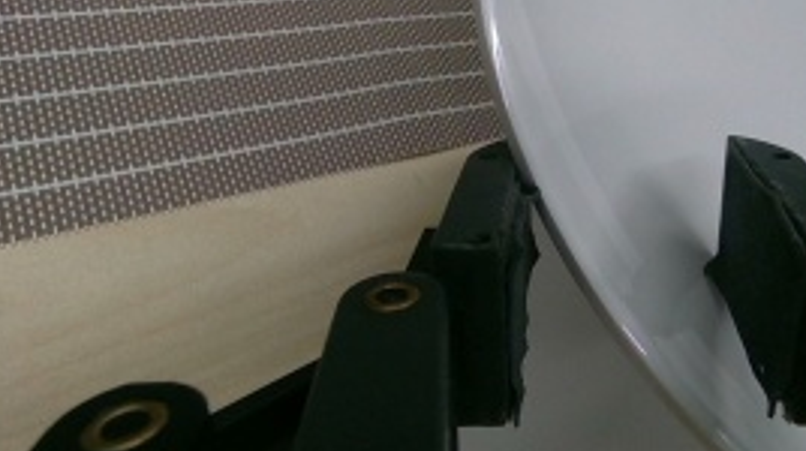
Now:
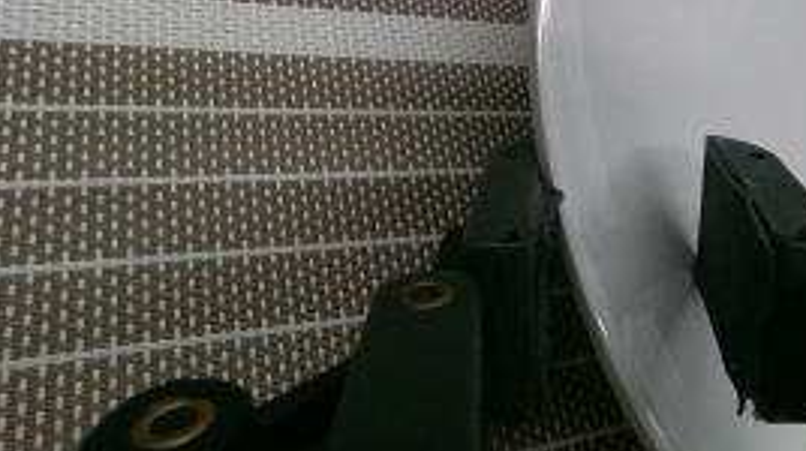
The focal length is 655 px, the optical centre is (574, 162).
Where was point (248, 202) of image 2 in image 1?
out of view
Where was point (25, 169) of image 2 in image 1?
out of view
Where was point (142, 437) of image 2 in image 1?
on the gripper
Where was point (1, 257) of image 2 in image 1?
out of view
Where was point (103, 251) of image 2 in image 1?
out of view
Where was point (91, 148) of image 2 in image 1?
out of view
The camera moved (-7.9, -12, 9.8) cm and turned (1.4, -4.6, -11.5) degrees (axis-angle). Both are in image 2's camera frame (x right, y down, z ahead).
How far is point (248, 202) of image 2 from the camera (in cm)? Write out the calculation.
In image 1: out of view, so can't triangulate
Depth by eye ≈ 10.6 cm
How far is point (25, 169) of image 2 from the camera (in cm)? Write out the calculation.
In image 1: out of view, so can't triangulate
Depth by eye ≈ 9.4 cm
